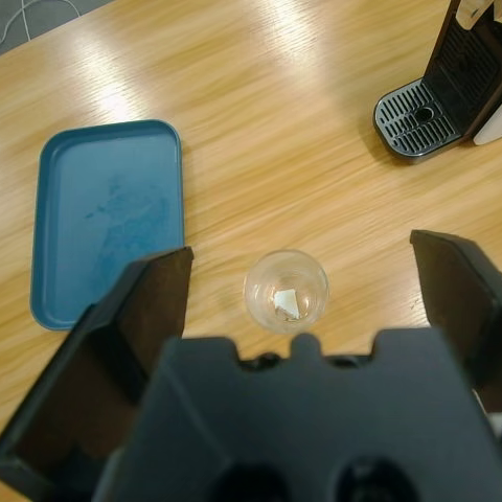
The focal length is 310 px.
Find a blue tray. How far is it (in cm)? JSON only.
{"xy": [109, 199], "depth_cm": 36.7}
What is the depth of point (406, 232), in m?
0.35
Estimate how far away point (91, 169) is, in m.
0.38
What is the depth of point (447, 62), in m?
0.30
